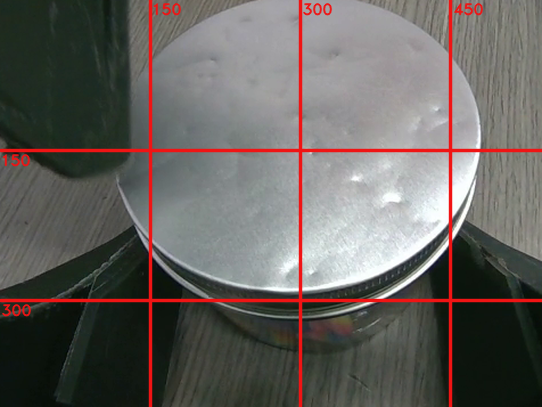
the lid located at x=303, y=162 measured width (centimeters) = 8.1
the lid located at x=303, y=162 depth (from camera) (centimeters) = 9.2
